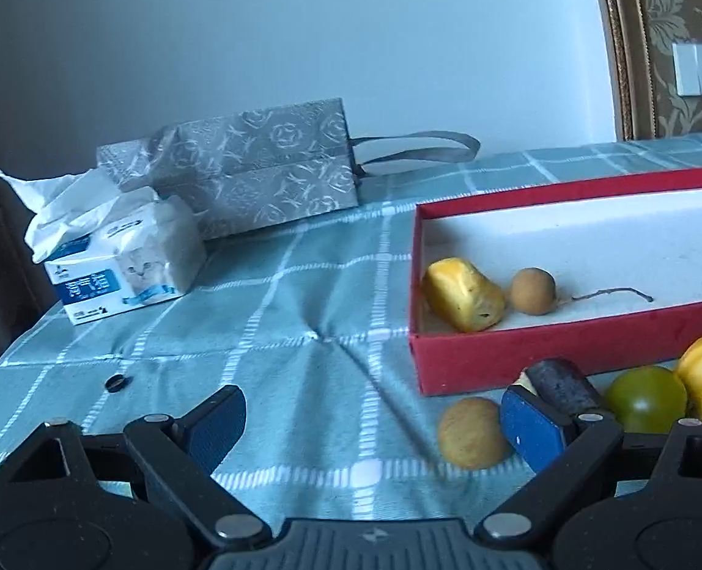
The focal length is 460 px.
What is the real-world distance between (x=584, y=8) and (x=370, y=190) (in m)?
0.487

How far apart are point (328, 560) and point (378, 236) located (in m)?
0.357

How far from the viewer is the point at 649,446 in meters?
0.078

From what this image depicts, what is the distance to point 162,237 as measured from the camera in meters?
0.358

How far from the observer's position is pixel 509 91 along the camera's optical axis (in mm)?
674

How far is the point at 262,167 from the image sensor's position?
47.0 cm

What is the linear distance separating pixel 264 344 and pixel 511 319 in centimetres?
14.8

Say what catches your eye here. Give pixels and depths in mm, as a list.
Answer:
- green checked tablecloth (288,314): 305 mm
- small round brown fruit (474,432): 154 mm

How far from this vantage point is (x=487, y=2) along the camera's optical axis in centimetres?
61.2

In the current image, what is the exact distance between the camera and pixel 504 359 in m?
0.187

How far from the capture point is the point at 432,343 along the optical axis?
0.190 metres

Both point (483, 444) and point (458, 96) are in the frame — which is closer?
point (483, 444)

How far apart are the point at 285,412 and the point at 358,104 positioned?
61.1cm

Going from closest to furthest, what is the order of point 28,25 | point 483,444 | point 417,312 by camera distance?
point 483,444
point 417,312
point 28,25

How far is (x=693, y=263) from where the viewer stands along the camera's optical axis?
0.241 metres

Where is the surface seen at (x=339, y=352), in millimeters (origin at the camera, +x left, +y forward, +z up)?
(6, 256, -38)

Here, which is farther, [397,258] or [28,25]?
[28,25]

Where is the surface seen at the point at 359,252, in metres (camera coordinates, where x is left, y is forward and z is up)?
(-0.007, 0.375, 0.027)
